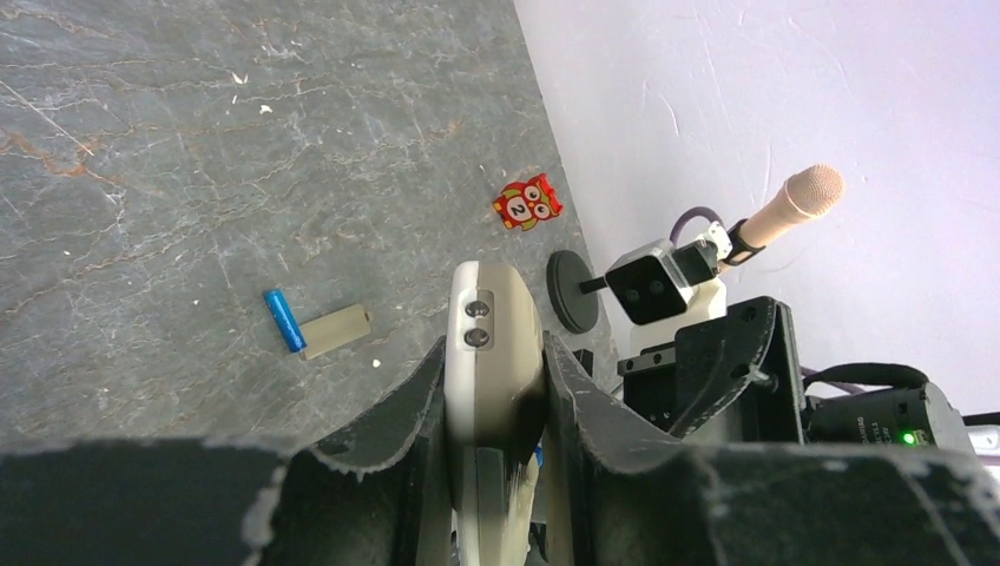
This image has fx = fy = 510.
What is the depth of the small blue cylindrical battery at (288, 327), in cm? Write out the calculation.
Actual size ≈ 4.3 cm
Edges: (271, 290), (299, 350)
Apparent size = √((299 - 271)² + (350 - 290)²) = 66 px
Distance = focal length × actual size / apparent size = 510 × 4.3 / 66 = 33.2 cm
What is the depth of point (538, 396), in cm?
10.8
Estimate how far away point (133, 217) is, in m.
0.28
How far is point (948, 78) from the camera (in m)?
0.59
